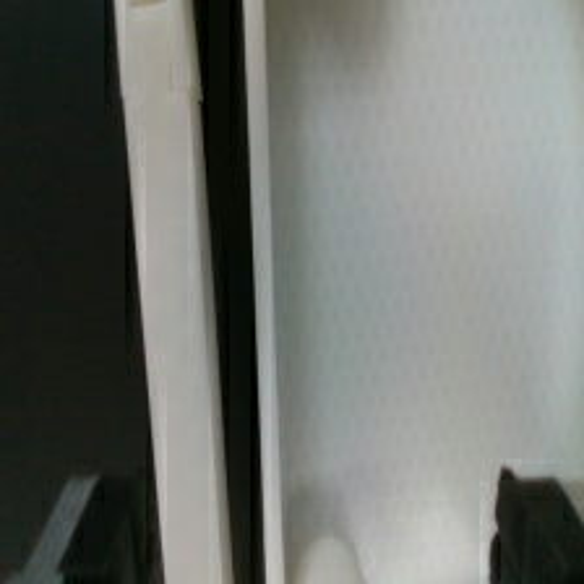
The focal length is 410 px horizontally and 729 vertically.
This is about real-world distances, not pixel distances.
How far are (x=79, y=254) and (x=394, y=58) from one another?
0.441 ft

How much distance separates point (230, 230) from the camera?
16.7 centimetres

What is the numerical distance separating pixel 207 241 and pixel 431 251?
93mm

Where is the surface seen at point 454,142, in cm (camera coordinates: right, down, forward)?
(6.6, -3.4, 17.1)

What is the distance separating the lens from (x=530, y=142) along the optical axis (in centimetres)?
17.3

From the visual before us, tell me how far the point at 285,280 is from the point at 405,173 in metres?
0.055

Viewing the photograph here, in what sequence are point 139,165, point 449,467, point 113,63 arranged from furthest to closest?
1. point 449,467
2. point 113,63
3. point 139,165

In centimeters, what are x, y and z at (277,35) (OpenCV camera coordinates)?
(-0.7, -5.5, 16.0)

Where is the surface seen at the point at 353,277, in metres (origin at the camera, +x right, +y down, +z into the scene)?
(0.024, -0.002, 0.173)

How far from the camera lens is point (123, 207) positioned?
166mm

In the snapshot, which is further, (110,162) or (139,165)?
(110,162)

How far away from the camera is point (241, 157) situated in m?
0.165

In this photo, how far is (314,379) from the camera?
175mm

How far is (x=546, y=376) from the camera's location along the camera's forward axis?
18.4 centimetres

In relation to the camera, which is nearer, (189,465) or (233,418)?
(189,465)

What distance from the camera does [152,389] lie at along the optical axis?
5.65 inches

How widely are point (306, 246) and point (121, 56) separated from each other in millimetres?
78

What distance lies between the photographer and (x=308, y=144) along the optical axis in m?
0.165

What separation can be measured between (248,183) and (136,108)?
47 millimetres

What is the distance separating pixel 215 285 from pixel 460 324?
105 mm

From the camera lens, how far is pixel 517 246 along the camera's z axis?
177 millimetres

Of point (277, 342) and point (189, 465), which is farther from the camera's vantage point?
point (277, 342)

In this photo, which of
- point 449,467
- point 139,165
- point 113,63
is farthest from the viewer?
point 449,467
